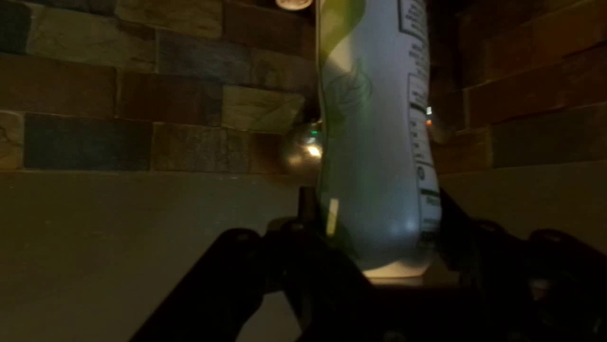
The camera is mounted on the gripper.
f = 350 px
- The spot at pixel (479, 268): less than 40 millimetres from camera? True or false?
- False.
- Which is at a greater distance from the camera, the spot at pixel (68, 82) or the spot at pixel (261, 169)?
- I think the spot at pixel (261, 169).
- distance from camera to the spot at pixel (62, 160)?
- That's 308 millimetres.
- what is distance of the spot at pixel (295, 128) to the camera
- Looks like 410 millimetres.
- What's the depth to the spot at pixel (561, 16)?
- 429 millimetres.
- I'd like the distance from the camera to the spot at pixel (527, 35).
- 463 millimetres or so.
